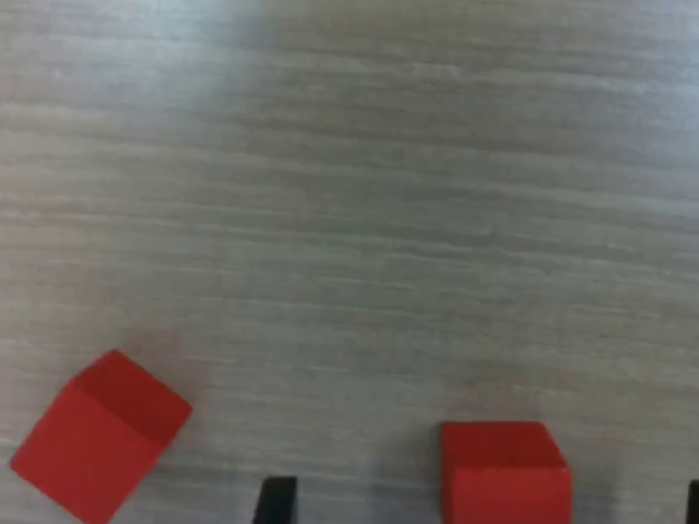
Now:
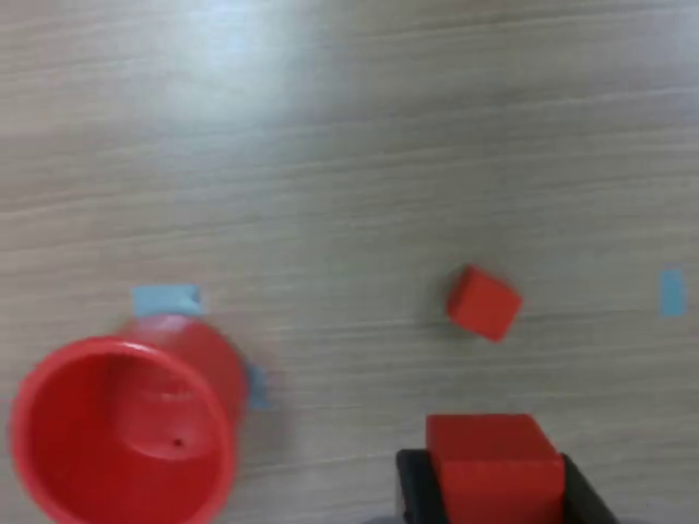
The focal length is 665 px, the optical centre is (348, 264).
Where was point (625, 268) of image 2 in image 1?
[411, 407]
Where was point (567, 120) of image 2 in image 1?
[334, 103]
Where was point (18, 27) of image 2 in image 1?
out of view
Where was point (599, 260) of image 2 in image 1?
[364, 384]
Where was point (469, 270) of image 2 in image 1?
[100, 363]
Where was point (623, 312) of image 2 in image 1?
[397, 491]
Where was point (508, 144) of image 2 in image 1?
[216, 129]
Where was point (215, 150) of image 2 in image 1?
out of view
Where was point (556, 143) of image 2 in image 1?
[308, 144]
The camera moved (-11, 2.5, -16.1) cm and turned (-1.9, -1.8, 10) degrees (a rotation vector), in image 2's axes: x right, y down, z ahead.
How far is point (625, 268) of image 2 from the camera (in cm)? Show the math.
In image 1: (411, 407)
Lens distortion: small
Corrected for the turn = (411, 407) rotated by (1.9, 1.8, -10) degrees = (454, 370)
Disparity in x = 454 - 625 = -171 px
Pixels from centre = 454 - 348 = 106 px
Depth = (focal length × move right - pixels from centre × move ahead) / disparity = (665 × (-11) - 106 × (-16.1)) / (-171) = (-7315 - (-1706.6)) / (-171) = -5608.4 / (-171) = 32.8 cm
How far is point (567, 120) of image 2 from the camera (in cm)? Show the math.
In image 1: (334, 103)
Lens distortion: small
Corrected for the turn = (334, 103) rotated by (1.9, 1.8, -10) degrees = (325, 83)
Disparity in x = 325 - 567 = -242 px
Pixels from centre = 325 - 348 = -23 px
Depth = (focal length × move right - pixels from centre × move ahead) / disparity = (665 × (-11) - (-23) × (-16.1)) / (-242) = (-7315 - 370.3) / (-242) = -7685.3 / (-242) = 31.8 cm
